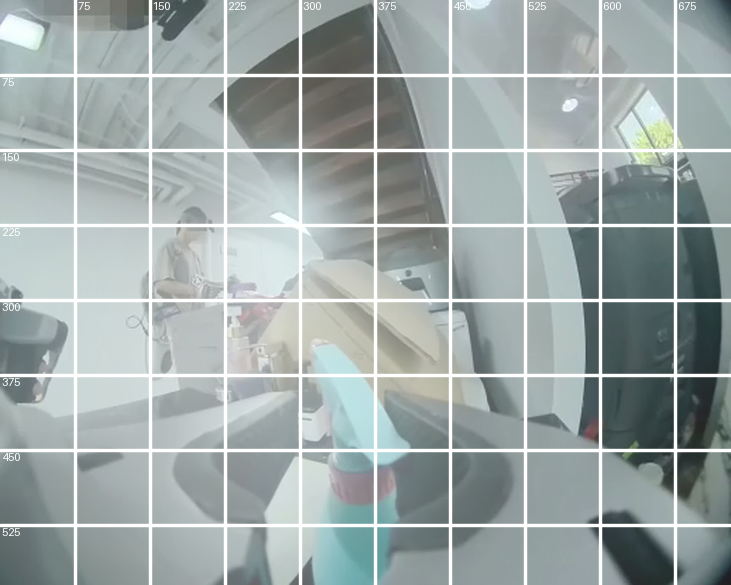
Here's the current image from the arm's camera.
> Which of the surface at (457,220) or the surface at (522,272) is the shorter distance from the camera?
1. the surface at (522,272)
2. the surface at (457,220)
1. the surface at (522,272)
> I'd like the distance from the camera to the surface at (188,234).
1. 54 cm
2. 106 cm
2. 106 cm
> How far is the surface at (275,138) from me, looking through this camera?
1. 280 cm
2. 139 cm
2. 139 cm
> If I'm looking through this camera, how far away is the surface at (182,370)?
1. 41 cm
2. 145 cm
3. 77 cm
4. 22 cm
3. 77 cm
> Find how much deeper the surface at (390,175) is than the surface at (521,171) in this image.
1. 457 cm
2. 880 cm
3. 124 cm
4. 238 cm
3. 124 cm
